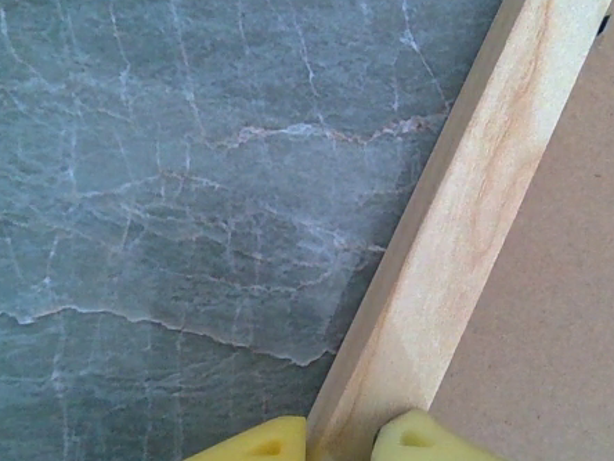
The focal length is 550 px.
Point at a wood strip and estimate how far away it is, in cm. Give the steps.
Pixel: (404, 335)
Opposite edges: (407, 208), (498, 251)
Span in the image = √((498 - 407)² + (251 - 208)²) = 101 px
Actual span ≈ 1.8 cm
Depth = focal length · actual span / span in the image = 550 · 1.8 / 101 = 9.8 cm
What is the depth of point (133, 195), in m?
0.097
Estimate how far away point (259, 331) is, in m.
0.102
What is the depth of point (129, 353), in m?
0.097
